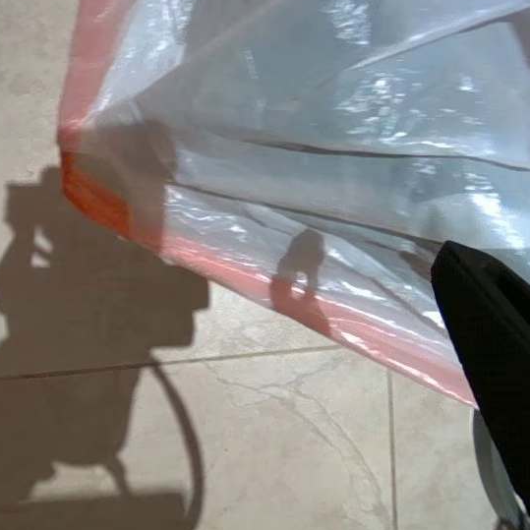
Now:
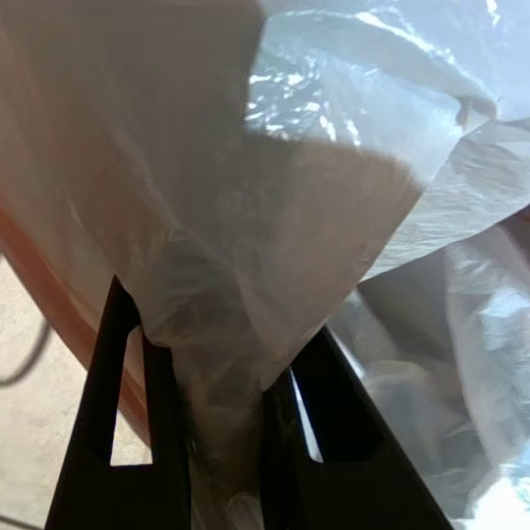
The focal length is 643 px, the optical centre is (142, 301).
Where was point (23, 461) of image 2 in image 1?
out of view
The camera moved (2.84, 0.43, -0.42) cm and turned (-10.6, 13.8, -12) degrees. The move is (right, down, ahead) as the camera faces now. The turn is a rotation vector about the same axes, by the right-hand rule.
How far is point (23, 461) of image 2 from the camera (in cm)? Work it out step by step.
In image 1: out of view, so can't triangulate
Estimated depth ~ 51.5 cm
